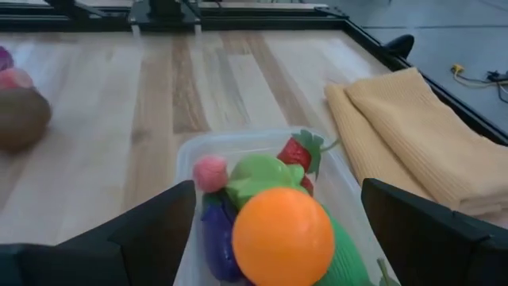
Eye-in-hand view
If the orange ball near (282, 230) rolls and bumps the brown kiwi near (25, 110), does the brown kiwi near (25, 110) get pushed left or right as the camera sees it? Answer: left
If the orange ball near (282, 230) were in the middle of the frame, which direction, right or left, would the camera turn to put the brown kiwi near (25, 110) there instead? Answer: left
